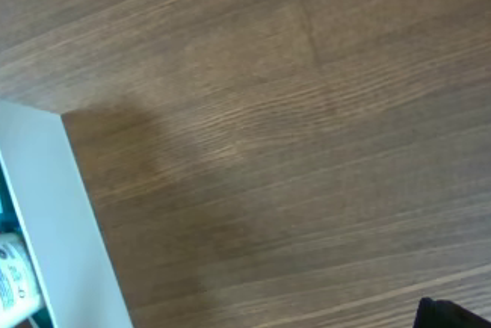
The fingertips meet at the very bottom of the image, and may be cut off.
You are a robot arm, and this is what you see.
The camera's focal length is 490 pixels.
Prompt: Give the distance from the end effector fingertips to the box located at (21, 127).
(A) 27 centimeters
(B) 61 centimeters
(C) 40 centimeters
Response: A

